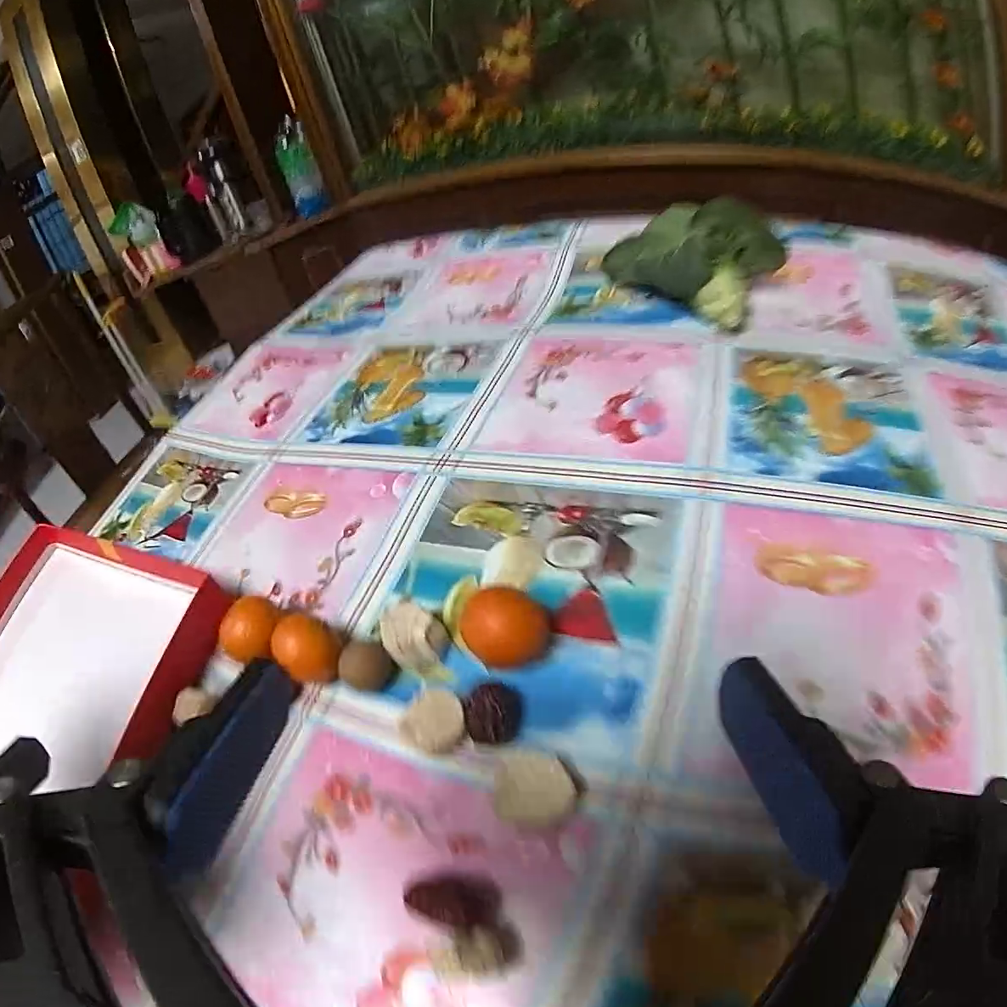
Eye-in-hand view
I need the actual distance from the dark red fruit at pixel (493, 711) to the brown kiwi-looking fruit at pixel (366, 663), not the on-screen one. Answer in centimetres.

5.8

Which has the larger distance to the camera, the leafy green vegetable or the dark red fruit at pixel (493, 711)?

leafy green vegetable

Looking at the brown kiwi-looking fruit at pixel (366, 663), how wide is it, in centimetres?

2.4

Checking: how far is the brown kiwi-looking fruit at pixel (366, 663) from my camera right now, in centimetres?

20.1

